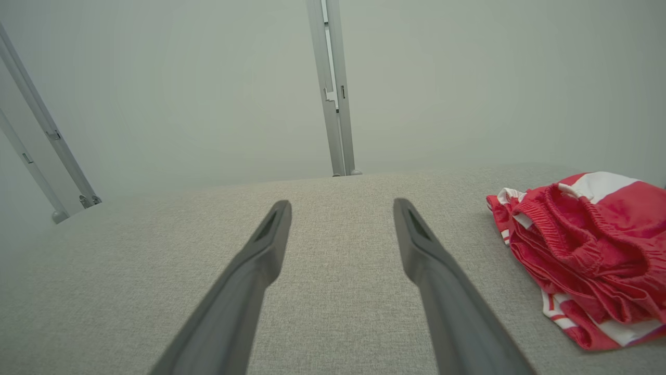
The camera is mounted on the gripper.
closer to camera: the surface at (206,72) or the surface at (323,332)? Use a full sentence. Of the surface at (206,72) and the surface at (323,332), nearest the camera position is the surface at (323,332).
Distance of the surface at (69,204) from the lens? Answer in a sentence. The camera's distance to the surface at (69,204) comes out to 85.3 centimetres.
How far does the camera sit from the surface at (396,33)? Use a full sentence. The surface at (396,33) appears at a camera distance of 58.9 centimetres.
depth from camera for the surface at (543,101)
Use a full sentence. The surface at (543,101) lies at roughly 58.7 centimetres from the camera.
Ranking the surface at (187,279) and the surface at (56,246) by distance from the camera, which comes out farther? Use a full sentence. Comparing the surface at (56,246) and the surface at (187,279), the more distant object is the surface at (56,246).
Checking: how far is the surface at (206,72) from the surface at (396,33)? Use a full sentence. The 3D distance between the surface at (206,72) and the surface at (396,33) comes to 50.6 centimetres.
